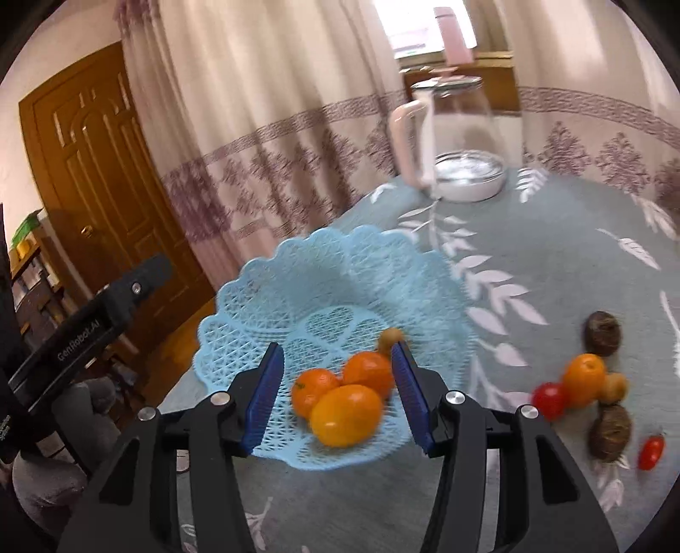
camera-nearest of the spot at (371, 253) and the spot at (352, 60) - the spot at (371, 253)
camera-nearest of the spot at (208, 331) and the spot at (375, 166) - the spot at (208, 331)
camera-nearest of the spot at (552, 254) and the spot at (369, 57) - the spot at (552, 254)
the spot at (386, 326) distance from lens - 9.1in
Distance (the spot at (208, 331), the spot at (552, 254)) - 14.2in
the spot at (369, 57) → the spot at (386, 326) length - 23.2in
